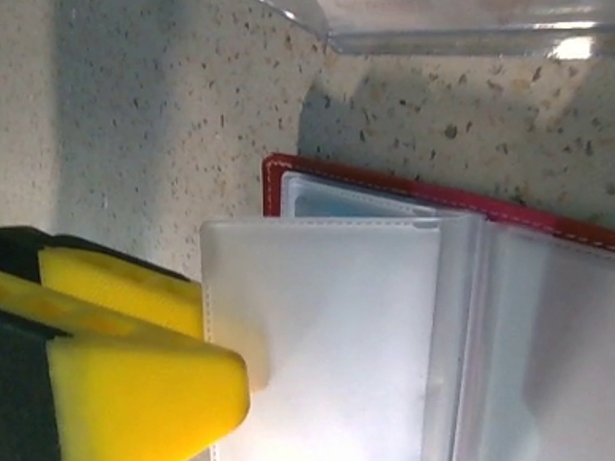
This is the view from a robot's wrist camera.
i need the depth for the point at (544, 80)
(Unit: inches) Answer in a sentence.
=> The distance from the camera to the point at (544, 80) is 5.1 inches.
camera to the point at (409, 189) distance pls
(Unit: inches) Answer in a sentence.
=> The point at (409, 189) has a depth from the camera of 6.3 inches.
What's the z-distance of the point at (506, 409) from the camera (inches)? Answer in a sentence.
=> The distance from the camera to the point at (506, 409) is 5.3 inches.
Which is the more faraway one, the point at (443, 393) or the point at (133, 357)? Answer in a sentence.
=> Between the point at (443, 393) and the point at (133, 357), the greater distance from the camera belongs to the point at (443, 393).
